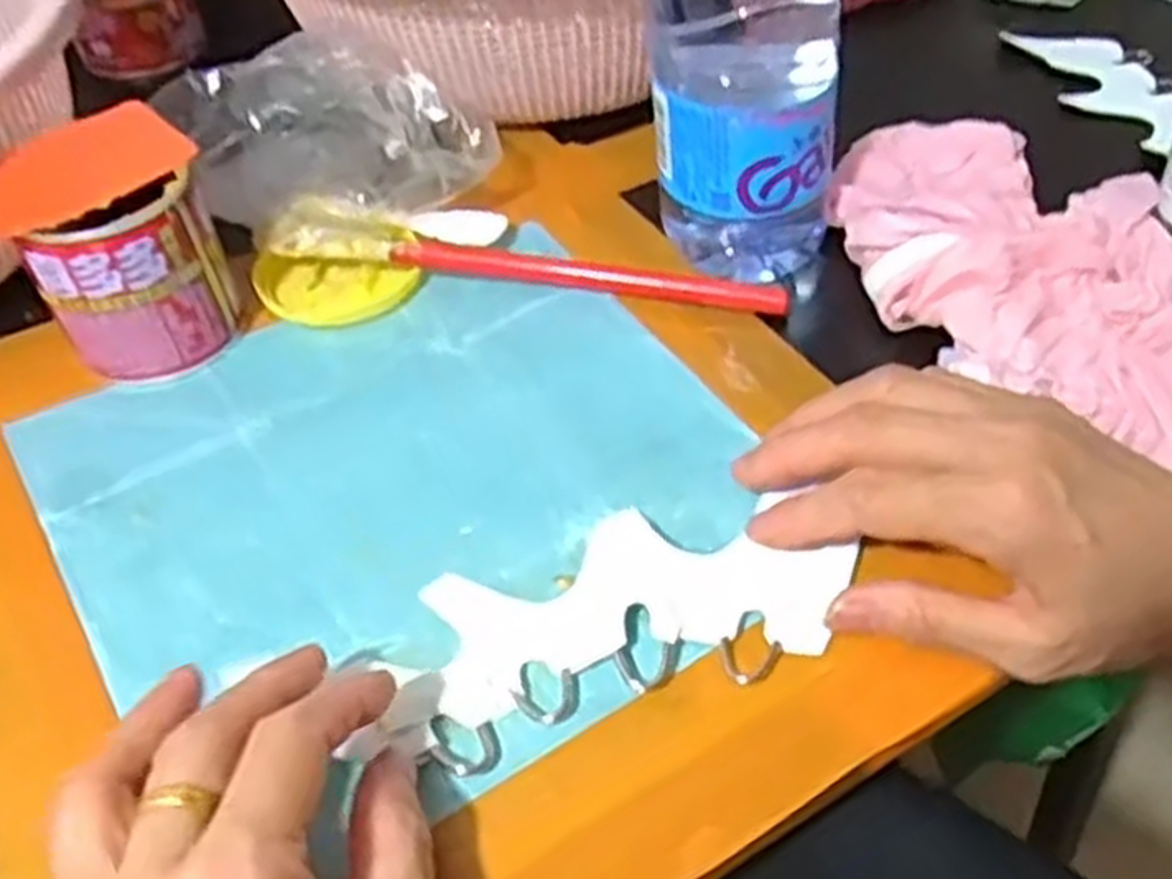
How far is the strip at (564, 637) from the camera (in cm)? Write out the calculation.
Edge pixels: (374, 666), (855, 546)
Actual size parallel to the image plane: about 15.5 cm
Size in pixels = sqrt((855 - 374)^2 + (666 - 546)^2) = 496 px
Focal length: about 1170 px
Distance = focal length * actual size / size in pixels = 1170 * 15.5 / 496 = 36.6 cm
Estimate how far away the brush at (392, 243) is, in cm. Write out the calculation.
Edge pixels: (269, 227), (783, 288)
Actual size parallel to the image plane: about 21.4 cm
Size in pixels = sqrt((783 - 269)^2 + (288 - 227)^2) = 518 px
Distance = focal length * actual size / size in pixels = 1170 * 21.4 / 518 = 48.3 cm
